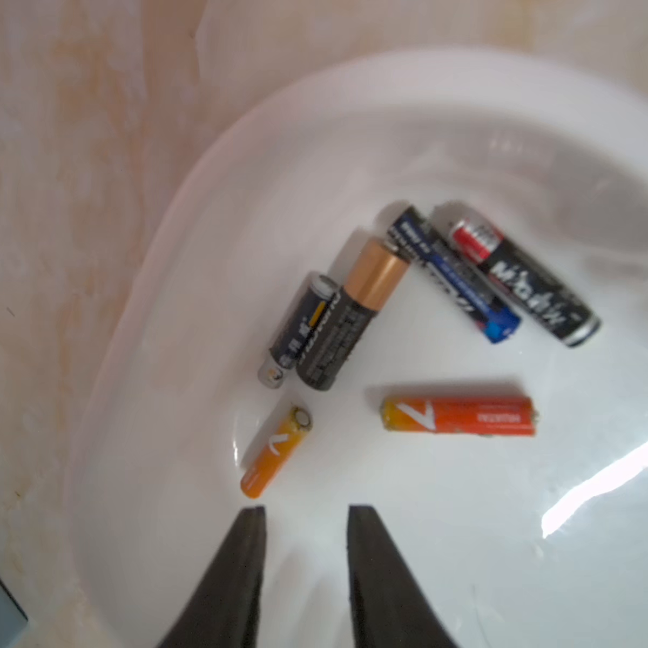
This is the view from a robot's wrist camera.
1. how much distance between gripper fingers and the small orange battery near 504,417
2.5 inches
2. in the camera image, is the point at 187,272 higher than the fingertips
yes
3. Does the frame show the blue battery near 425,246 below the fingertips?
no
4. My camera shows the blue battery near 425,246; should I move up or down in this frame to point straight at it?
up
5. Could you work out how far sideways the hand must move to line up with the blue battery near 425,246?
1.3 inches right
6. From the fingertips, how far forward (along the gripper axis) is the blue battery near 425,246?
1.3 inches
